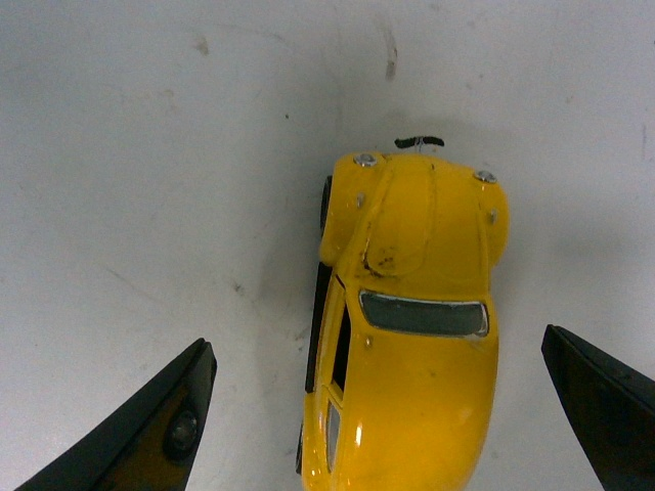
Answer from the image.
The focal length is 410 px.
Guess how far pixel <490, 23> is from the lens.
Estimated at 116mm.

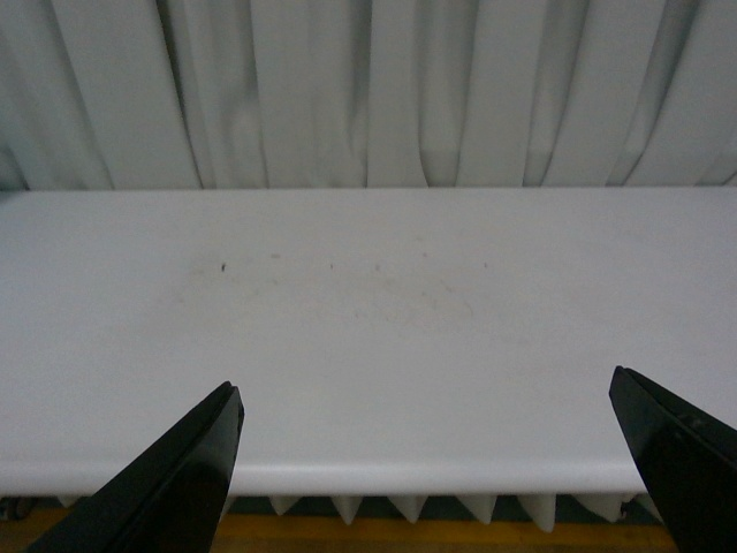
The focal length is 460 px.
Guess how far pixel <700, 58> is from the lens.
Estimated at 579mm.

